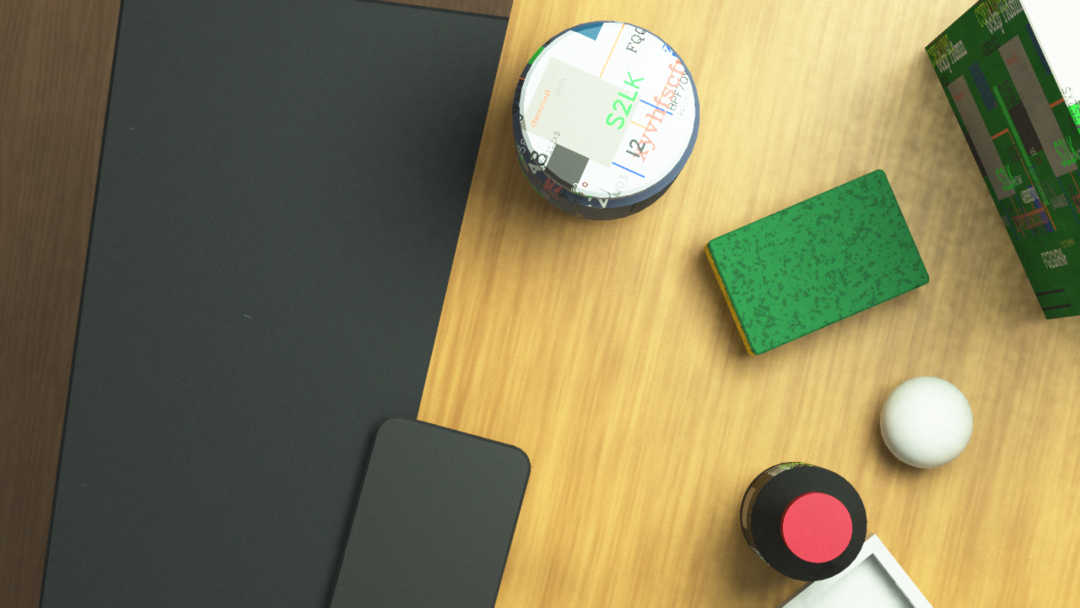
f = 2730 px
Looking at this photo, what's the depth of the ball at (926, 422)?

1.25 metres

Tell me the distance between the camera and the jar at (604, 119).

1.18 metres

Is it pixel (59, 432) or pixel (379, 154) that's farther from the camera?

pixel (59, 432)

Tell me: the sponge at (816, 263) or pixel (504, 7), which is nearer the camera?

the sponge at (816, 263)

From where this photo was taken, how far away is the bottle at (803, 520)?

1.18 metres

